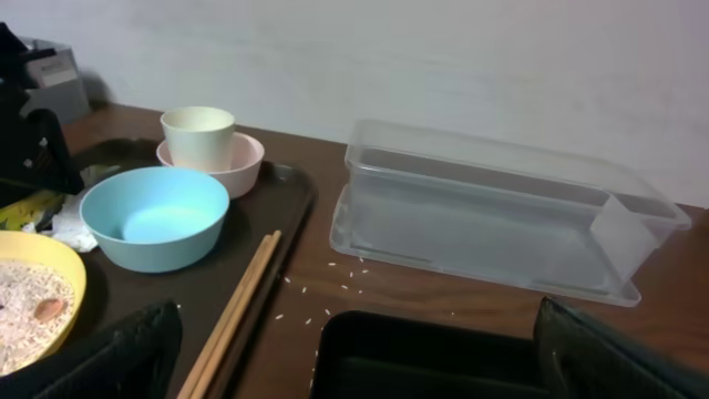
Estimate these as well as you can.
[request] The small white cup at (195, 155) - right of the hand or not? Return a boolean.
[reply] False
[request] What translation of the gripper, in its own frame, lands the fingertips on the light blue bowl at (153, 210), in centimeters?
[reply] It's 20.1 cm to the left, 8.9 cm down and 24.9 cm forward in the gripper's frame.
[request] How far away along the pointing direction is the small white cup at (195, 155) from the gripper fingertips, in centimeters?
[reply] Close to 28.9 cm.
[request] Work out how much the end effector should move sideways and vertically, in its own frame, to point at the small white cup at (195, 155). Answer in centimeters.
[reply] The in-plane displacement from the gripper axis to the small white cup at (195, 155) amounts to 16.6 cm to the left and 4.5 cm down.
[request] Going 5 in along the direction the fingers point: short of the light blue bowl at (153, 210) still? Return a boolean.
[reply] True
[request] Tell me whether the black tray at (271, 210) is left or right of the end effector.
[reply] Pretty sure it's left.
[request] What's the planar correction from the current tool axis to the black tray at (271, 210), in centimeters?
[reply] In the tool frame, pointing the fingers straight at the black tray at (271, 210) calls for a shift of 9.4 cm to the left and 11.4 cm down.
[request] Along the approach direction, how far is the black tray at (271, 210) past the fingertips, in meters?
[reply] 0.300 m in the pointing direction.
